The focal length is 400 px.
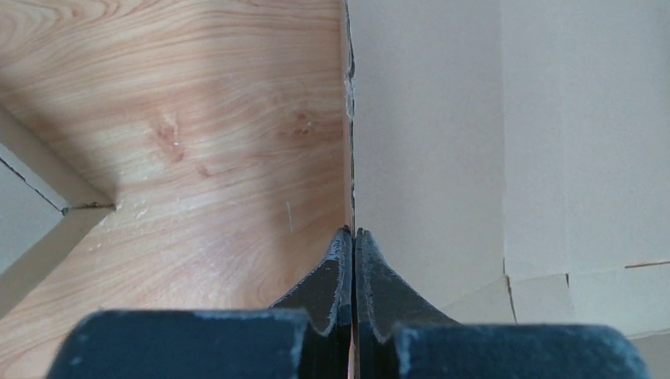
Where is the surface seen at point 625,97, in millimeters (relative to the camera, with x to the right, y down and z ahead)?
(259, -82, 333)

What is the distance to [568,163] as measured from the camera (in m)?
0.322

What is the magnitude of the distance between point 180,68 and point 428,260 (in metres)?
0.225

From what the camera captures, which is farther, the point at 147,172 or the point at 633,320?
the point at 633,320

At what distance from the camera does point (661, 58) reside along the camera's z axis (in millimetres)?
339

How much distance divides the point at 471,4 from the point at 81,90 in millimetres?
290

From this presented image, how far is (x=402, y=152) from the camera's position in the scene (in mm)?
297

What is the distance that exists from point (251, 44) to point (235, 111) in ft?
0.164

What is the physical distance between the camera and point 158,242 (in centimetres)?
27.2

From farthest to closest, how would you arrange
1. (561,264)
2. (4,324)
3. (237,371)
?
(561,264), (4,324), (237,371)

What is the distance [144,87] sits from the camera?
27.2 centimetres

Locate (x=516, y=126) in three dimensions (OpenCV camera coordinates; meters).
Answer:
(0.149, -0.052, 0.315)

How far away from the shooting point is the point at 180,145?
0.275m

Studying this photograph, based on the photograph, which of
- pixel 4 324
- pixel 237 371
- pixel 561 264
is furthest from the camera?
pixel 561 264

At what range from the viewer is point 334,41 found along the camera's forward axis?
29.5cm

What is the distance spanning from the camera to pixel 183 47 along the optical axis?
276 millimetres

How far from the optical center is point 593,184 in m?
0.325

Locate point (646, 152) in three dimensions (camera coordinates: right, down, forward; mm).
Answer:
(280, -34, 335)

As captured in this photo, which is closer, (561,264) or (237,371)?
(237,371)

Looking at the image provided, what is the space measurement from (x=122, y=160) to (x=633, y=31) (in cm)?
43.1

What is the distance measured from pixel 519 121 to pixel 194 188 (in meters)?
0.257

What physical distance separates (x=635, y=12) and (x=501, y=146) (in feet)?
0.607

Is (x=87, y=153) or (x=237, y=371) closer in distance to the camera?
(x=237, y=371)
